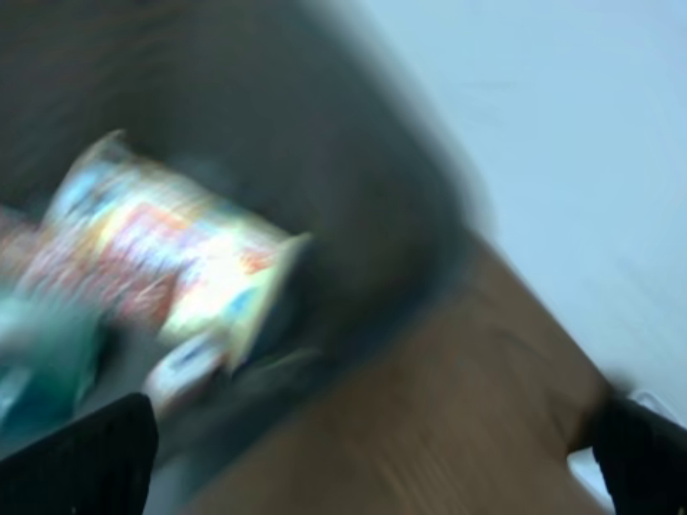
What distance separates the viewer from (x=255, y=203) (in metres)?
0.511

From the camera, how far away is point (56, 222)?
1.331 ft

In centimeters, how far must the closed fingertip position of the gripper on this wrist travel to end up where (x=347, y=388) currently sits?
42.7

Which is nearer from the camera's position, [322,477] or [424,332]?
[322,477]

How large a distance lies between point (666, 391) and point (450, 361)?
29.7cm

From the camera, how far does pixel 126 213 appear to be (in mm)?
409

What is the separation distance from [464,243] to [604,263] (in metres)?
0.180

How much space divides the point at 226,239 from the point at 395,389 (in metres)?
0.256

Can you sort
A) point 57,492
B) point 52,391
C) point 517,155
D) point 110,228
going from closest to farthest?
point 57,492 < point 52,391 < point 110,228 < point 517,155

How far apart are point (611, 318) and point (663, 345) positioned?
0.066 meters

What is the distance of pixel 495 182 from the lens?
606mm

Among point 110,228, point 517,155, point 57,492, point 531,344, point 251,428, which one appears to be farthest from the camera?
point 531,344

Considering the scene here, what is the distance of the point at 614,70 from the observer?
44.6 cm

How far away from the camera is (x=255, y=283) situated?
0.425 m

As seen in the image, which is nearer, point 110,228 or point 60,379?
point 60,379

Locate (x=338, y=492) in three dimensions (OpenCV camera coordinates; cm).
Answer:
(-0.4, 23.5, 46.4)

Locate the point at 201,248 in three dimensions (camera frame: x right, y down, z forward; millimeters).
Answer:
(-124, -8, 417)

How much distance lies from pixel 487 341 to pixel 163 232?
1.354 ft

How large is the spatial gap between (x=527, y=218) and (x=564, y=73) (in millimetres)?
187

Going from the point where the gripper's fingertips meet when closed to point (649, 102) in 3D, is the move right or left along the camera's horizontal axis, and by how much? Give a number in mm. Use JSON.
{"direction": "right", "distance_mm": 297}

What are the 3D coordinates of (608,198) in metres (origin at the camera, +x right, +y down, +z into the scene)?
(0.303, -0.068, 0.510)

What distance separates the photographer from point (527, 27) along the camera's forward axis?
1.588ft

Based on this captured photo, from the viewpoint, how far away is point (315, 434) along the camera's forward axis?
477 millimetres

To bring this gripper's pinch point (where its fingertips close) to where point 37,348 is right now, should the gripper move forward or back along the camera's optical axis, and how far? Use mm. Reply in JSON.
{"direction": "forward", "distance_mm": 273}

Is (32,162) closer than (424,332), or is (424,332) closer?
(32,162)

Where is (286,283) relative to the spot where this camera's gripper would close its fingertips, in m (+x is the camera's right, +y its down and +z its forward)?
(-0.059, -0.008, 0.359)

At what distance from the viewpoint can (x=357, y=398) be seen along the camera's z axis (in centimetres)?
50.8
